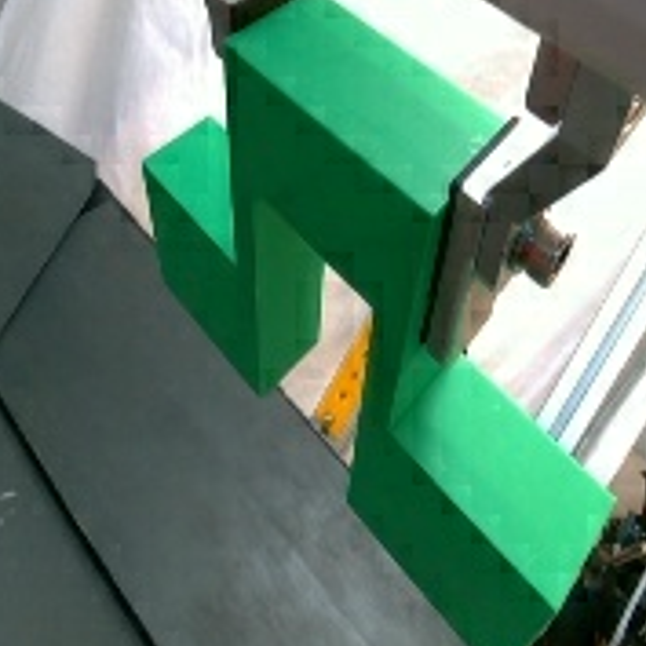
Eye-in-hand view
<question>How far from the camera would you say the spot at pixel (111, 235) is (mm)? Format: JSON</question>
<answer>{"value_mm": 627}</answer>
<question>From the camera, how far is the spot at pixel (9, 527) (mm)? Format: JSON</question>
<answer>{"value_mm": 417}</answer>
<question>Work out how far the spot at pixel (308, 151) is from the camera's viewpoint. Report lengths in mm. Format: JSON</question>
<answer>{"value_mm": 126}</answer>
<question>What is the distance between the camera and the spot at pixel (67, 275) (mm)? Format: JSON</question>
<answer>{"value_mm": 588}</answer>
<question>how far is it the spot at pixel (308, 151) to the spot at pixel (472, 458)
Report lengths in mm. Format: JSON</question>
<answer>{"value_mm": 71}</answer>
